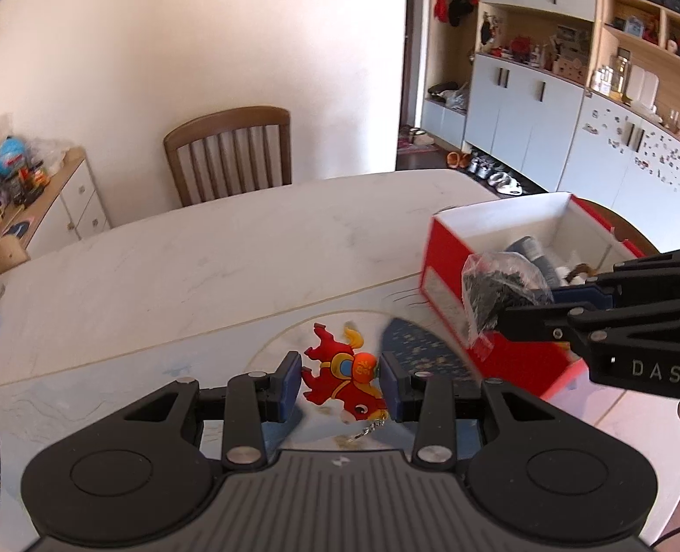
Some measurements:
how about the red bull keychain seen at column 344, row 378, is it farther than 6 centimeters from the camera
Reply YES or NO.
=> YES.
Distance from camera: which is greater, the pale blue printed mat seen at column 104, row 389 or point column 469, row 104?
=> Point column 469, row 104.
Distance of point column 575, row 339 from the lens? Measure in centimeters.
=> About 9.9 centimeters.
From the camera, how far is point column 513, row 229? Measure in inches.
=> About 15.9 inches.
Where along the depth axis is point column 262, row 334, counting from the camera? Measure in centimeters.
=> About 35.4 centimeters.
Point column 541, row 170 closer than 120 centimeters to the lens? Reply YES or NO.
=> NO.
